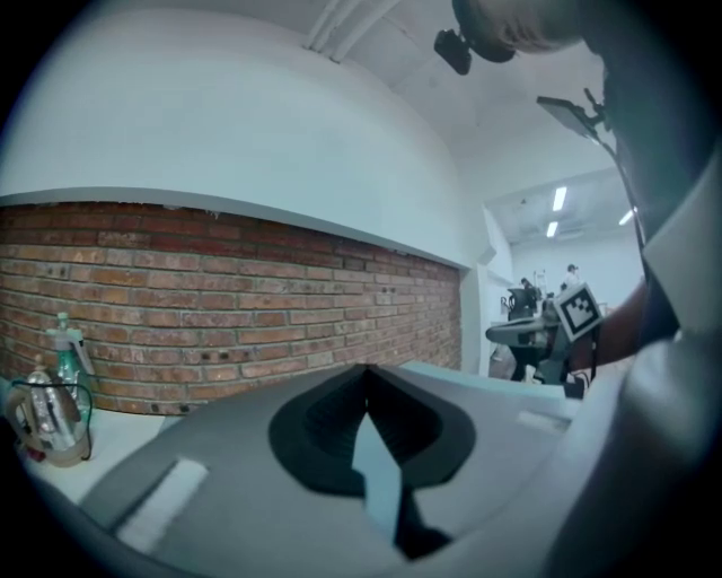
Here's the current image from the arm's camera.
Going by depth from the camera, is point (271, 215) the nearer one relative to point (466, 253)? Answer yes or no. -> yes
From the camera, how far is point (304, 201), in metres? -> 0.496 meters
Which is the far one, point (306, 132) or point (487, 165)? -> point (487, 165)
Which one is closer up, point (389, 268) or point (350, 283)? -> point (350, 283)
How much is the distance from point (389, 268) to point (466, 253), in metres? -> 0.974 meters
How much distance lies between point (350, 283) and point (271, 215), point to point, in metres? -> 0.415 meters
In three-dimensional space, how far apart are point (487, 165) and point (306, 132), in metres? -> 1.910 meters
